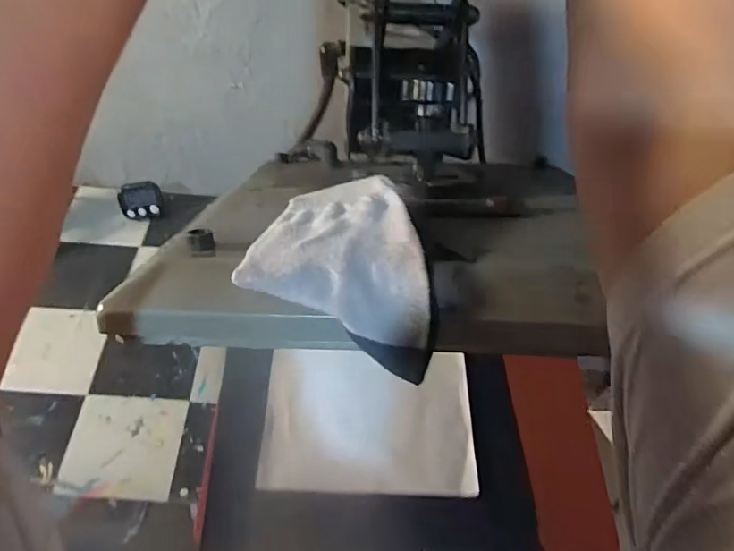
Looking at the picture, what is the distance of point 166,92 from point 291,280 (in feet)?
2.38

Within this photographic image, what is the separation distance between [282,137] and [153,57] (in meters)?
0.23

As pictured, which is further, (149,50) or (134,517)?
(149,50)

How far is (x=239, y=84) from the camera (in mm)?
805

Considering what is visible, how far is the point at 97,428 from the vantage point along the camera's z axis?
65.3 cm

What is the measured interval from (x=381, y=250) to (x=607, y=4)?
15.2 centimetres

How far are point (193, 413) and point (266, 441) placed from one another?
8.56 inches

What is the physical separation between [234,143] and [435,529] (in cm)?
69.3

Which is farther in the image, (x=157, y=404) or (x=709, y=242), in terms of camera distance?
(x=157, y=404)

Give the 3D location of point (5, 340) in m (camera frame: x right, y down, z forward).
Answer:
(-0.134, 0.024, 0.184)

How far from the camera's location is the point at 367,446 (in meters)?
0.51

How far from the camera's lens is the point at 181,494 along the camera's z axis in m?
0.62

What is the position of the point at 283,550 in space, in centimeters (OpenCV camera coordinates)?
(-7.6, 24.9, 46.1)

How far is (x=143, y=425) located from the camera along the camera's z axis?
659 millimetres

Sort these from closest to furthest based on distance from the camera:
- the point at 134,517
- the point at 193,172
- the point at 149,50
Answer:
the point at 134,517, the point at 149,50, the point at 193,172

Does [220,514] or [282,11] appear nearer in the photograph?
[220,514]

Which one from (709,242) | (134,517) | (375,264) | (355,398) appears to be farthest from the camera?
(134,517)

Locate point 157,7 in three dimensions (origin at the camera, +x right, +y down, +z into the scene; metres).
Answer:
(-0.306, -0.390, 0.735)

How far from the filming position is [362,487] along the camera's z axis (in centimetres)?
49.4

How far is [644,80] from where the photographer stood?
17.7cm

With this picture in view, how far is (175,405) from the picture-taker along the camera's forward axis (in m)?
0.68

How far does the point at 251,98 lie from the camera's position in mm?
817

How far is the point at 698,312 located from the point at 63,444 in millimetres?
723
